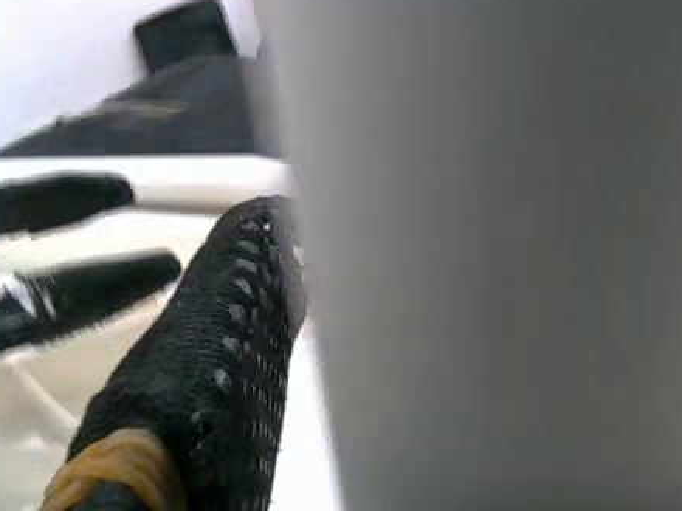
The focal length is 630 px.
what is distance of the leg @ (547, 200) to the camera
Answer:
around 4.4cm
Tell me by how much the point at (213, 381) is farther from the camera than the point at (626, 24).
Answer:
around 2.5cm
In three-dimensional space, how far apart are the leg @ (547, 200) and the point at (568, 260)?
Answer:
around 0.5cm
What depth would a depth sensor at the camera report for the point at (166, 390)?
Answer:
around 6.2cm
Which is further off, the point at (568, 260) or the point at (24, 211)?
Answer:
the point at (24, 211)
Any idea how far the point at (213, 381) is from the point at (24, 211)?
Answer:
around 25.3cm
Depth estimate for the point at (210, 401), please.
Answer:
around 6.2cm
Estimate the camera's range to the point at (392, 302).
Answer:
around 5.4cm
